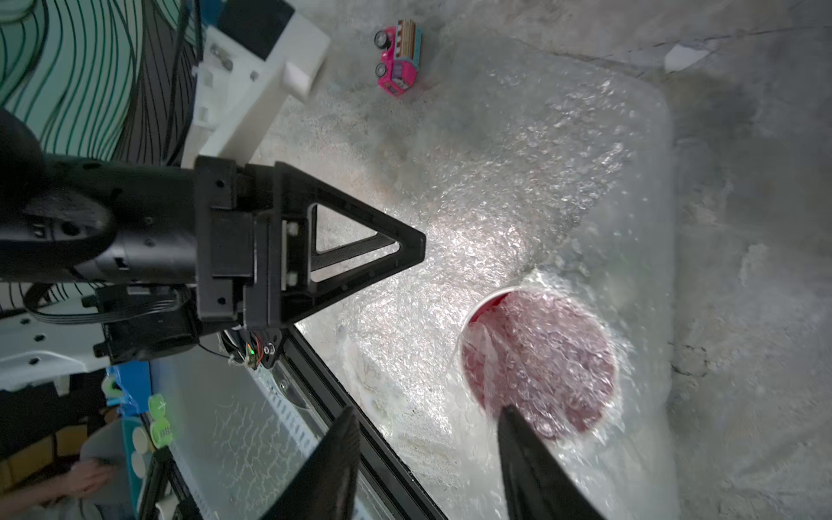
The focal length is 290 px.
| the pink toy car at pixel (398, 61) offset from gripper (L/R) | 2cm to the left |
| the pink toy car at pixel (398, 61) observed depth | 26cm |
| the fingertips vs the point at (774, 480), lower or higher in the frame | higher |
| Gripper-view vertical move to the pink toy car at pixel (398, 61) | up |
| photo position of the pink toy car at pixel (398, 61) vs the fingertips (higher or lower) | higher |
